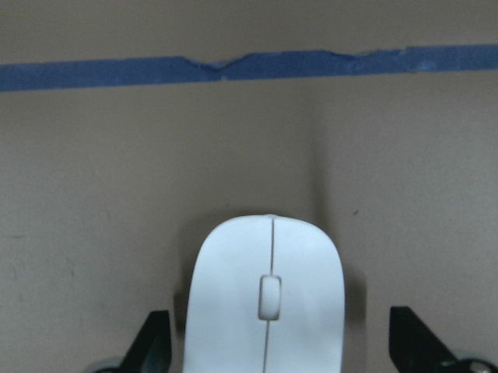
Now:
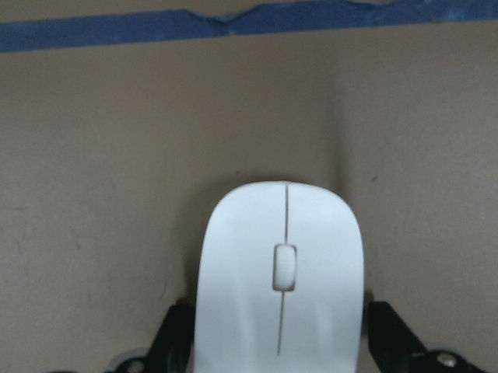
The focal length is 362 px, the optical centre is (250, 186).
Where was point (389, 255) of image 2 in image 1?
[369, 285]
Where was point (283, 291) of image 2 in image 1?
[268, 320]
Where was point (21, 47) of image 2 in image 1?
[27, 86]
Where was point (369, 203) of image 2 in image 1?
[350, 235]
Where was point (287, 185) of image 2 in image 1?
[273, 219]
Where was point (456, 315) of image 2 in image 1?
hidden
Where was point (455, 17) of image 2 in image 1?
[428, 67]
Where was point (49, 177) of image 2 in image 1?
[48, 207]
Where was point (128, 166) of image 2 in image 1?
[123, 198]
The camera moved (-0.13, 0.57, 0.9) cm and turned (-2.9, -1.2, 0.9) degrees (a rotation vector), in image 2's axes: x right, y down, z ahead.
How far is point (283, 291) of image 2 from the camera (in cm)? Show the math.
Match in image 1: (268, 320)
Lens distortion: small
With the camera's turn undone = (268, 320) rotated by (2.9, 1.2, -0.9) degrees = (277, 299)
Parallax in y = 299 − 291 = 8 px, too small to triangulate
Depth ≈ 12.3 cm
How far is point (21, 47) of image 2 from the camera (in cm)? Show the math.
Match in image 1: (27, 86)
Lens distortion: small
With the camera's turn undone = (27, 86) rotated by (2.9, 1.2, -0.9) degrees = (32, 71)
Parallax in y = 71 − 47 = 24 px
Pixels from centre = 71 − 186 = -115 px
Depth = (focal length × move down − pixels from centre × move ahead) / parallax = (362 × 0.57 − (-115) × 0.9) / 24 = (206.34 − (-103.5)) / 24 = 309.84 / 24 = 12.9 cm
